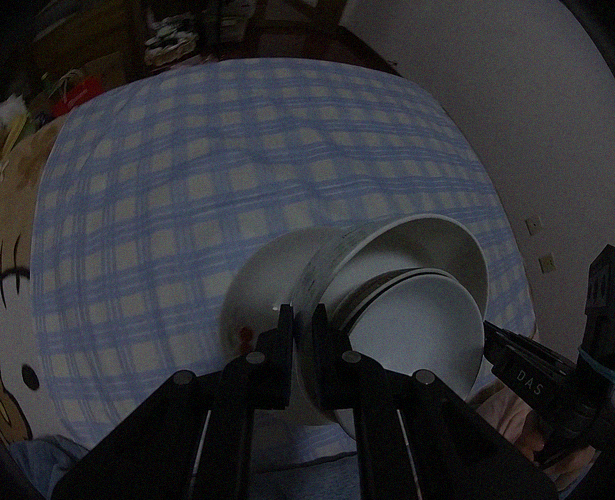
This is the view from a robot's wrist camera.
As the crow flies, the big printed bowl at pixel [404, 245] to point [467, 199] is 0.310 m.
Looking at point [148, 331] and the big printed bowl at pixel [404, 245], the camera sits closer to the big printed bowl at pixel [404, 245].
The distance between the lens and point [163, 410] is 0.050 m.
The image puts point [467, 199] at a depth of 0.344 m.
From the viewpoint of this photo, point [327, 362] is 0.077 m away.
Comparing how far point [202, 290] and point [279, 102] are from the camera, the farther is point [279, 102].
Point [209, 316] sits 0.210 m from the camera.
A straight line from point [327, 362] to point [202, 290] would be 0.176 m long.
